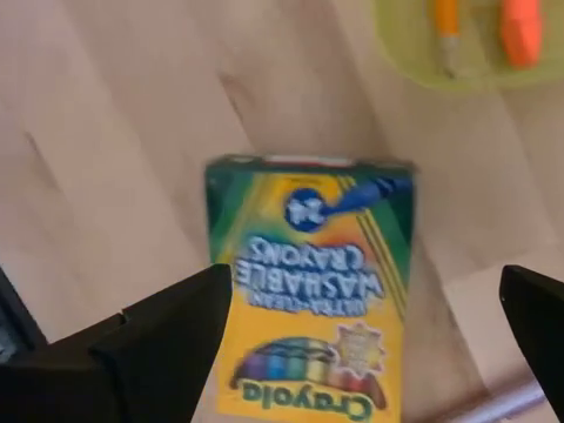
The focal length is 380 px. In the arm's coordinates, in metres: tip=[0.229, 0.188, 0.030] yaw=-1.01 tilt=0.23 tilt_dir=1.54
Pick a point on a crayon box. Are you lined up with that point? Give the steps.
Crayon box: pixel (311, 215)
Spot straight below the gripper: (376, 255)
Gap right in the picture ≈ -0.022 m
Gap up in the picture ≈ 0.012 m
Picture right, in the arm's axes = (cos(yaw), sin(yaw)) = (cos(-1.01), sin(-1.01)) = (0.532, -0.847)
Picture up, in the arm's axes = (-sin(yaw), cos(yaw)) = (0.847, 0.532)
Move = gap right × picture right + gap up × picture up = -0.022 × (0.532, -0.847) + 0.012 × (0.847, 0.532) = (-0.002, 0.025) m
New position = tip + move = (0.229, 0.188) + (-0.002, 0.025) = (0.227, 0.213) m
Length of the move = √((-0.002)² + 0.025²) = 0.025 m
Lined up (within 0.02 m)? 0.025 ≥ 0.02, so no
